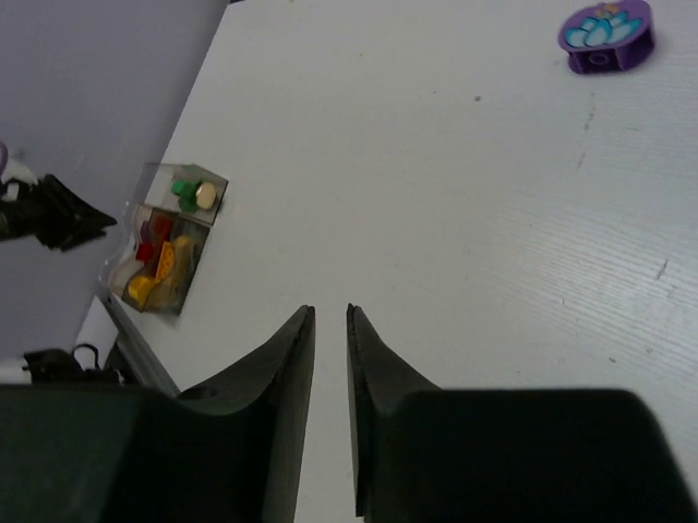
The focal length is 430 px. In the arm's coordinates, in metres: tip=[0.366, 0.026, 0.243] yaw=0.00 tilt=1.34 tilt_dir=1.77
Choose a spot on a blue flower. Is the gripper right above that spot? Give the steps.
Blue flower: pixel (594, 32)
Spot straight below the gripper: (541, 380)
Gap right in the picture ≈ 0.090 m
Gap up in the picture ≈ 0.249 m
Picture right, in the arm's axes = (cos(yaw), sin(yaw)) = (cos(0.00), sin(0.00)) = (1.000, 0.000)
Picture up, in the arm's axes = (-sin(yaw), cos(yaw)) = (0.000, 1.000)
Move = gap right · picture right + gap up · picture up = 0.090 · (1.000, 0.000) + 0.249 · (0.000, 1.000) = (0.090, 0.249) m
Goal = tip + move = (0.366, 0.026) + (0.090, 0.249) = (0.456, 0.275) m
Length of the move = √(0.090² + 0.249²) = 0.265 m
Lined up (within 0.02 m)? 0.265 ≥ 0.02, so no
